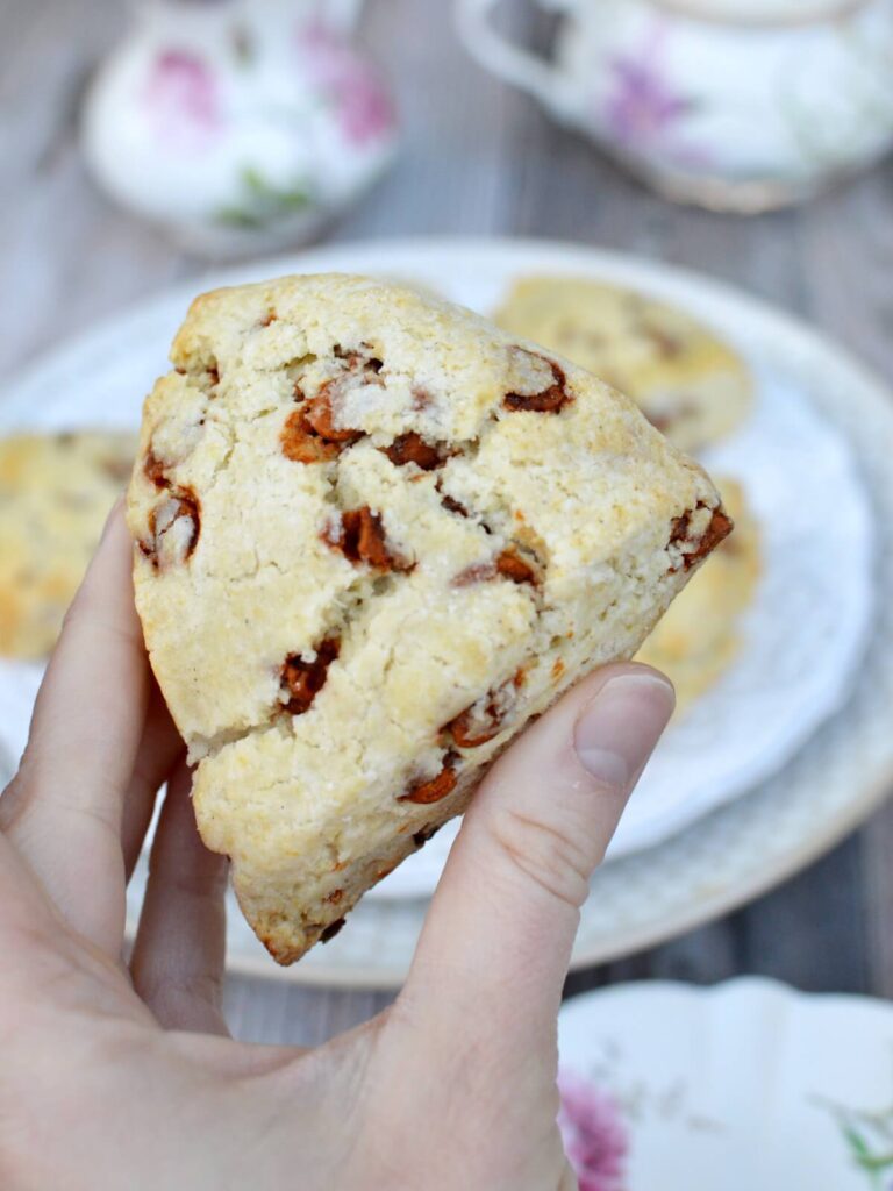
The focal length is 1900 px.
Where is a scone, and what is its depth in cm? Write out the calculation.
Pixel: (381, 567)
Edges: (248, 920), (481, 319)
Size in the image = √((481 − 248)² + (920 − 319)²) = 645 px
Actual size ≈ 8.9 cm
Distance = focal length × actual size / size in the image = 1900 × 8.9 / 645 = 26.2 cm
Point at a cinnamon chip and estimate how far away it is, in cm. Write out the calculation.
Pixel: (365, 541)
Edges: (341, 522), (407, 571)
Size in the image = √((407 − 341)² + (571 − 522)²) = 82 px
Actual size ≈ 1.1 cm
Distance = focal length × actual size / size in the image = 1900 × 1.1 / 82 = 25.5 cm
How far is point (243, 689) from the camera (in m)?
0.26
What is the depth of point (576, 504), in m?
0.26
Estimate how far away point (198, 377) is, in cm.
28.9
